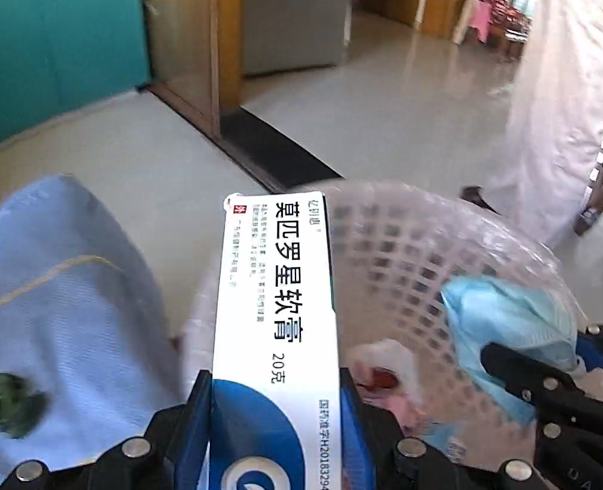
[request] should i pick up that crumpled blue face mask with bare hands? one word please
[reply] no
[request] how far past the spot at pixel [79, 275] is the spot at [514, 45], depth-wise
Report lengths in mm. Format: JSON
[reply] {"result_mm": 2816}
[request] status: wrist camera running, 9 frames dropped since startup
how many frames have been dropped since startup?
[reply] 9 frames
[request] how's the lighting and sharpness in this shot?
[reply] bright daylight, a bit soft and grainy
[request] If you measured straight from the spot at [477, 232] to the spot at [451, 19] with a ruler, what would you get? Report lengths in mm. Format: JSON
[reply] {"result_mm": 4152}
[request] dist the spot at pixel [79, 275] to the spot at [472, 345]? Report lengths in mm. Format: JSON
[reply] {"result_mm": 275}
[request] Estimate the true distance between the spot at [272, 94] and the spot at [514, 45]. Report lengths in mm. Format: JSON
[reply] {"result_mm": 3284}
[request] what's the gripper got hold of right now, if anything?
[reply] it's holding a white and blue medicine box with chinese writing on it.
